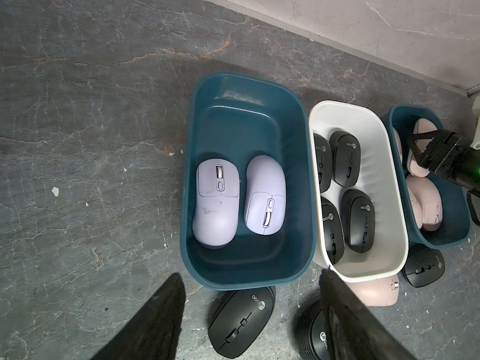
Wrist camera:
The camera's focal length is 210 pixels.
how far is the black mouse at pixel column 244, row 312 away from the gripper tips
7.8 in

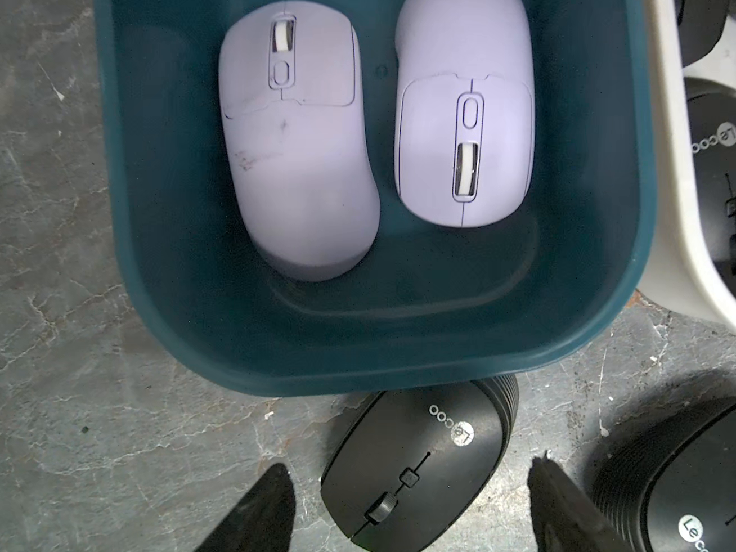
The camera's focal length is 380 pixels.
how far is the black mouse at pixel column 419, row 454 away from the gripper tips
2.2 in

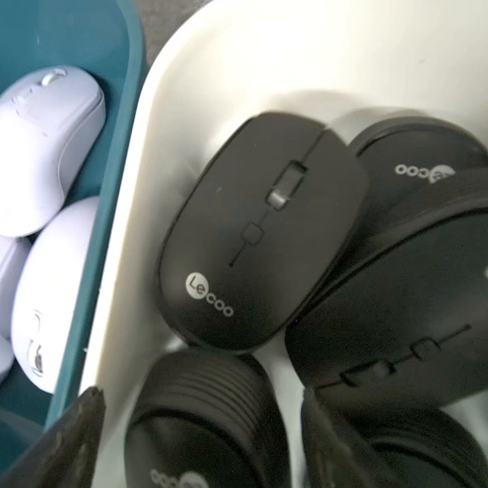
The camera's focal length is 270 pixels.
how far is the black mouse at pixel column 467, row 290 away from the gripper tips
3.3 in

